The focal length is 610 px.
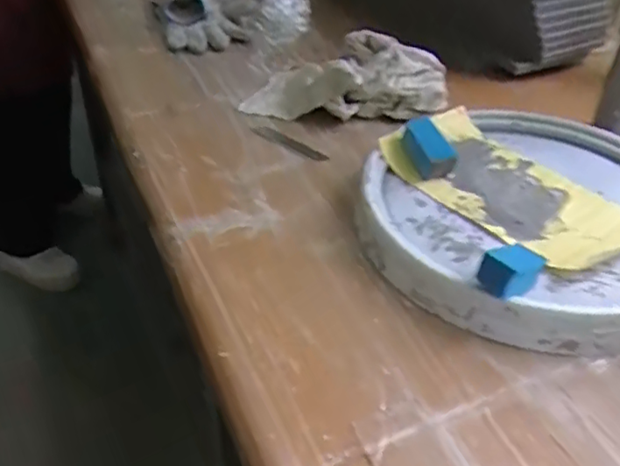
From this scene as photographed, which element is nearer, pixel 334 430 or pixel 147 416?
pixel 334 430

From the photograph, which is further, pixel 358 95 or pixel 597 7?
pixel 597 7

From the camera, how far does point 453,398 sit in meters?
0.405

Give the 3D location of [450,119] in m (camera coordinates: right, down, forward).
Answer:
(0.145, -0.117, 0.633)

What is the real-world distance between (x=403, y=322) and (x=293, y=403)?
10.7cm

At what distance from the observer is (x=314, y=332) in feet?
1.472

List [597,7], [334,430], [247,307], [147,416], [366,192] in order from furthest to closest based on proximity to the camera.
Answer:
[147,416]
[597,7]
[366,192]
[247,307]
[334,430]

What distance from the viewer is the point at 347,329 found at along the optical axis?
1.461 ft

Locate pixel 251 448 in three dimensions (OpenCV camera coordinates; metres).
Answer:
(-0.036, 0.133, 0.377)

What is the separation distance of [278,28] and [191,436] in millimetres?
930

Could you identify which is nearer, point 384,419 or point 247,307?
point 384,419

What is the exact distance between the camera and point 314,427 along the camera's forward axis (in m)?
0.383

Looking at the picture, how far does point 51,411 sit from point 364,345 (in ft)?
3.956

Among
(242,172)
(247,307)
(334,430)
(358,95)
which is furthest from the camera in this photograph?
(358,95)

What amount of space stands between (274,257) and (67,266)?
112.7cm

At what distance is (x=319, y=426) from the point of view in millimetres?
384

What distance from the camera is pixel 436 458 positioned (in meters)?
0.373

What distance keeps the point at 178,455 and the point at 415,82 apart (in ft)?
3.537

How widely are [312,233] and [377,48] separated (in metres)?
0.279

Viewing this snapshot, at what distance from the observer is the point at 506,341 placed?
44.3cm

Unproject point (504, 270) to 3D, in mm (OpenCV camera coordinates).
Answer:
(133, 25, 418)

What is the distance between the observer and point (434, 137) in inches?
22.17

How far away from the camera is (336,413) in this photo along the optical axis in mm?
392
